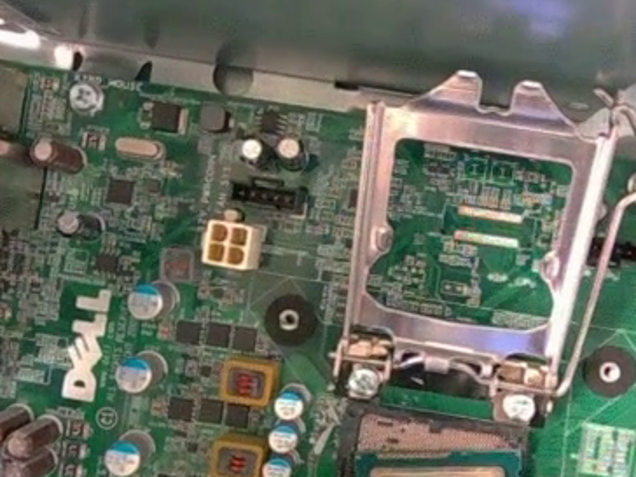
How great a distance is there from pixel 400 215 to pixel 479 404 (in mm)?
47

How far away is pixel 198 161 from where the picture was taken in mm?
168

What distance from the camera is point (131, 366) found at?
0.522 feet

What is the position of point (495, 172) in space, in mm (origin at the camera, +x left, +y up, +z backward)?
(-41, 16, -158)

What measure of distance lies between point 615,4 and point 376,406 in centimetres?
10.1

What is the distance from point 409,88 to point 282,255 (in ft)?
0.164

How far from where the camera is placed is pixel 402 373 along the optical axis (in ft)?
0.519

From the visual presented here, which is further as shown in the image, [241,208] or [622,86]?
[241,208]

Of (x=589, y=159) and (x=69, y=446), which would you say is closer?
(x=589, y=159)

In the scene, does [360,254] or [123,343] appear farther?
[123,343]

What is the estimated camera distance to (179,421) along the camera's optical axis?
166 millimetres

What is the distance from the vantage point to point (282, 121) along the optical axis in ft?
0.542

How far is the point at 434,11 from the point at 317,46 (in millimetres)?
38

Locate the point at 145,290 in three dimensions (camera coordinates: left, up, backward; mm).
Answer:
(38, -12, -160)

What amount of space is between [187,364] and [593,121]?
112mm

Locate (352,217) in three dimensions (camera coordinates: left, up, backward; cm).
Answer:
(-0.8, 0.5, -16.2)

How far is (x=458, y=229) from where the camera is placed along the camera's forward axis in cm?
15.9

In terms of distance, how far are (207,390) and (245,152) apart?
2.22 inches

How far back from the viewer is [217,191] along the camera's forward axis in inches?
6.56

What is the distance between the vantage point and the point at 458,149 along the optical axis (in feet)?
0.523

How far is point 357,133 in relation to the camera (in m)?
0.163
